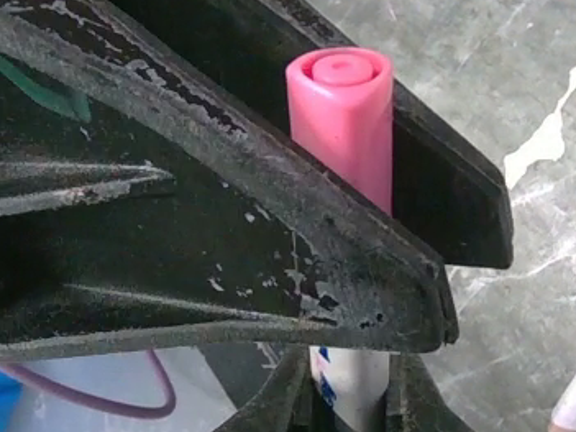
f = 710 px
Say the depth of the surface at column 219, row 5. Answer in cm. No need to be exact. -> It's roughly 10 centimeters from the lens.
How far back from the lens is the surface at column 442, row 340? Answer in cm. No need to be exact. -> 8 centimeters.
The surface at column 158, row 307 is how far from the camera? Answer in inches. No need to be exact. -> Its depth is about 4 inches.
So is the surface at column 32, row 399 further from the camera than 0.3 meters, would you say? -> Yes
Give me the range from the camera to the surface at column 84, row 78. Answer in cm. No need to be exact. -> Approximately 8 centimeters.
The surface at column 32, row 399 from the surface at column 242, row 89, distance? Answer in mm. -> approx 684 millimeters
